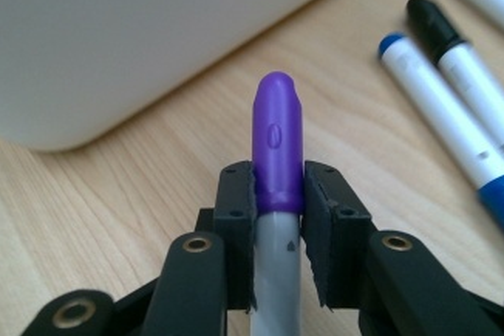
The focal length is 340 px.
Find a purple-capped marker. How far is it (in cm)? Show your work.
Pixel: (275, 107)
Endpoints: (252, 142), (302, 142)
Span in pixels = 302 - 252 = 50 px
Actual span ≈ 1.5 cm
Distance = focal length × actual span / span in pixels = 340 × 1.5 / 50 = 10.2 cm
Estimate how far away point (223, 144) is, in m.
0.156
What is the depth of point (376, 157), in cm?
15.0
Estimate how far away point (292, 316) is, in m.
0.081
